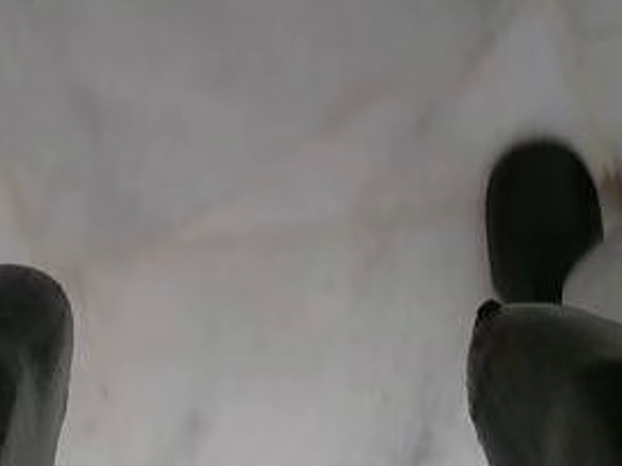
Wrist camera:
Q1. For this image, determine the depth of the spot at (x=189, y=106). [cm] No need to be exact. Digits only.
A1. 62

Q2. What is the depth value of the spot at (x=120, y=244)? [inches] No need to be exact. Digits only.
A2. 25

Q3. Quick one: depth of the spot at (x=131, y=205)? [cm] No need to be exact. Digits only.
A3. 63

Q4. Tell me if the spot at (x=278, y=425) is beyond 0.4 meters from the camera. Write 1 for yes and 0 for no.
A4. 1

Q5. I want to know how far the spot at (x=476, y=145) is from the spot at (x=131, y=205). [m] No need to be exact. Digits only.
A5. 0.23

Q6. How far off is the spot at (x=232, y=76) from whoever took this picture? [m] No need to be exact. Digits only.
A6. 0.62

